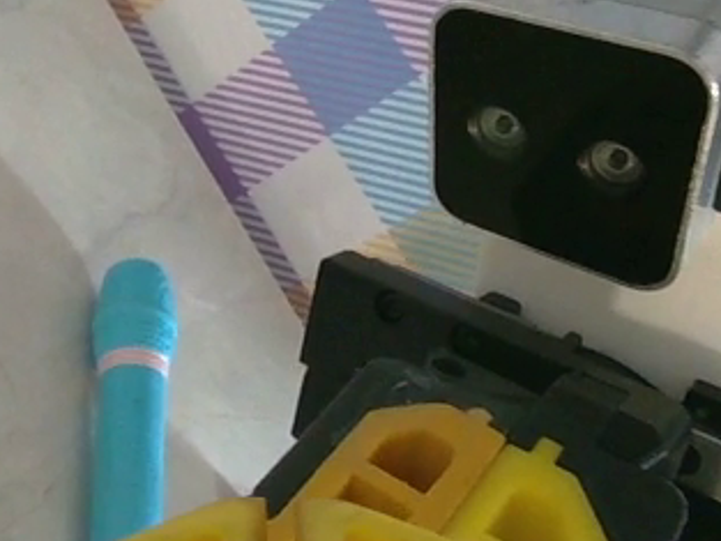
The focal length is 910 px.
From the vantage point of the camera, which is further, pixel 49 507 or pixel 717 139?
pixel 49 507

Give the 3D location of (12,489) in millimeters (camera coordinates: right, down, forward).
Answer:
(-156, 98, 399)

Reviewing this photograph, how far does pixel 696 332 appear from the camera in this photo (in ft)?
0.518

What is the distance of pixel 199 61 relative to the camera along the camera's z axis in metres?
0.740

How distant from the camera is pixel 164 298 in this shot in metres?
0.487

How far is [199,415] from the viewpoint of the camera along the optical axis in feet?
1.771

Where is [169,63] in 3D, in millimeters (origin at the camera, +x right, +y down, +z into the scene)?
(-162, -176, 749)

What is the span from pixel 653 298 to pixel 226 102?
0.623 m

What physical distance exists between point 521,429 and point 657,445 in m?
0.019

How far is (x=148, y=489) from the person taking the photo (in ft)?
1.398

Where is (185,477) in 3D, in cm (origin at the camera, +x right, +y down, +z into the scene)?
(-9.7, 11.4, 50.2)

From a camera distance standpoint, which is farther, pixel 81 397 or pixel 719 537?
pixel 81 397

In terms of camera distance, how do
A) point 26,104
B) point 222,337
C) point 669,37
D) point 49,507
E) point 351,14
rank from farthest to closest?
1. point 351,14
2. point 222,337
3. point 26,104
4. point 49,507
5. point 669,37

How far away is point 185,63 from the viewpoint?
2.442ft

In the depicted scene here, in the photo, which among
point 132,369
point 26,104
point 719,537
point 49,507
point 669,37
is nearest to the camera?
point 669,37

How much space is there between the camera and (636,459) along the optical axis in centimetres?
13.3

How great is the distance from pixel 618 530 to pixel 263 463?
46.3 centimetres

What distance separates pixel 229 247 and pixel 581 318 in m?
0.515

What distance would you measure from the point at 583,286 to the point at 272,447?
17.76 inches

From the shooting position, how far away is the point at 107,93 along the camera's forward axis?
62.3 centimetres

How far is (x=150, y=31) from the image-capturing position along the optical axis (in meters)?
0.747

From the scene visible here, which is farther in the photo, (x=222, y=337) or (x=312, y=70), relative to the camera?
(x=312, y=70)

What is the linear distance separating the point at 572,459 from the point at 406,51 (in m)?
0.591
